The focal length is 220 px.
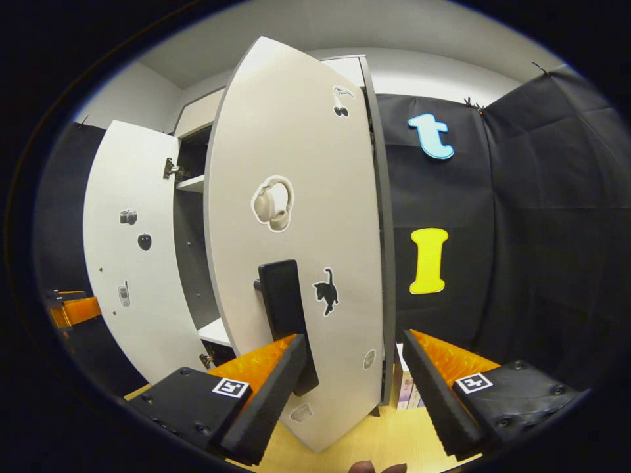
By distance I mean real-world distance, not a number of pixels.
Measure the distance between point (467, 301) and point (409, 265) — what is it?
1.293ft

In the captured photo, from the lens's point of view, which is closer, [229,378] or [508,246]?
[229,378]

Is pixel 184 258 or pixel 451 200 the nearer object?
pixel 184 258

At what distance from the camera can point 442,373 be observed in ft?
0.222

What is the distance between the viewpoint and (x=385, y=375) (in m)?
0.335

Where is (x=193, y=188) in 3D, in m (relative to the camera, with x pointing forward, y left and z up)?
(0.508, 0.346, 0.150)

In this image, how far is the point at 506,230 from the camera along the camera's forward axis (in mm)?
673

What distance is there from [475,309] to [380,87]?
1.481 m

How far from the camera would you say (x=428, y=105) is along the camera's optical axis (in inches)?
32.08

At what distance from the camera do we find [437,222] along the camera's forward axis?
31.79 inches

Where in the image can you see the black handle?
(283, 309)

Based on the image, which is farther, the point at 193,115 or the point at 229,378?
the point at 193,115

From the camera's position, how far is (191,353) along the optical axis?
409mm

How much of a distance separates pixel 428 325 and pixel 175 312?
1.015 metres

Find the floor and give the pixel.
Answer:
(406,435)

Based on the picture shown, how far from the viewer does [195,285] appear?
518 millimetres

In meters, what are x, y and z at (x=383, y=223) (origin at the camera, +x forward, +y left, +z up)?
(0.322, -0.108, 0.025)

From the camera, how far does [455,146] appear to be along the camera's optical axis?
78.5cm

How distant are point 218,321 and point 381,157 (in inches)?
25.66
